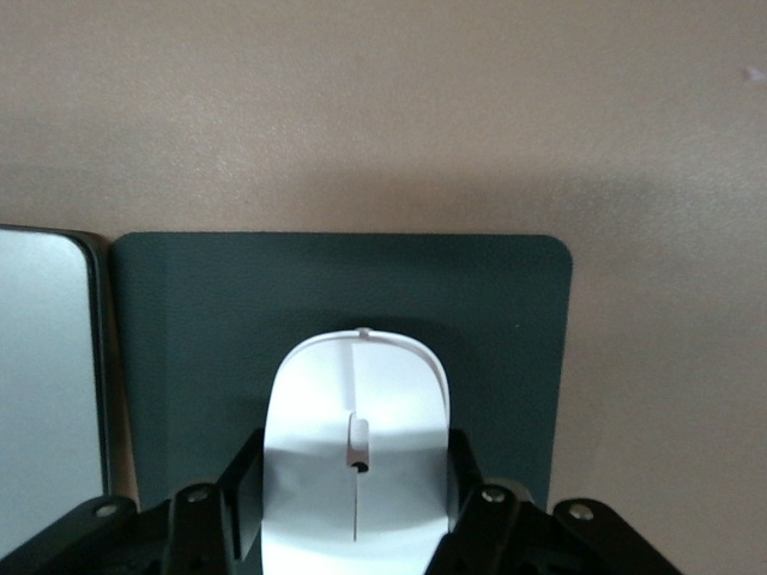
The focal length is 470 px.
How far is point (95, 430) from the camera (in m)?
0.160
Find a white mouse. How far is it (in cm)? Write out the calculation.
Position in the image: (357, 418)
Opposite edges: (263, 451), (446, 453)
Apparent size = sqrt((446 - 263)^2 + (453 - 451)^2) = 183 px
Physical size ≈ 5.6 cm
Depth = focal length * physical size / apparent size = 470 * 5.6 / 183 = 14.4 cm
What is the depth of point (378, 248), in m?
0.159
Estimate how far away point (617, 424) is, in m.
0.175
